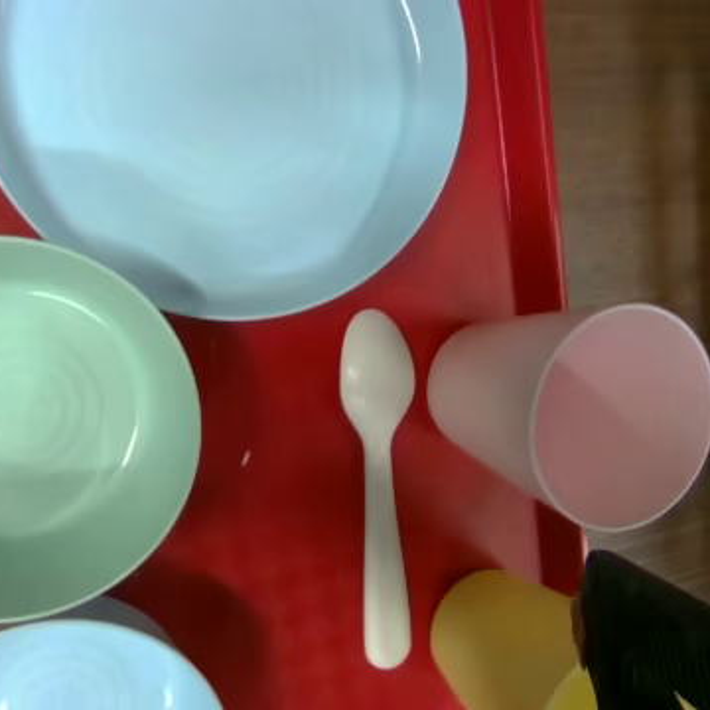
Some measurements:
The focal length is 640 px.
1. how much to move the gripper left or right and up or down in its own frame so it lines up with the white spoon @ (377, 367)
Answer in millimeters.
45 millimeters right / 50 millimeters down
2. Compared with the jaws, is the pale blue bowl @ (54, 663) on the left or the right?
Left
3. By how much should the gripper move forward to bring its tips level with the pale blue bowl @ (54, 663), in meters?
0.090 meters
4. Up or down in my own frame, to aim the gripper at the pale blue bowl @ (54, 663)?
Down
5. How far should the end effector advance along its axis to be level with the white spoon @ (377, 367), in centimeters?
16.8 centimeters
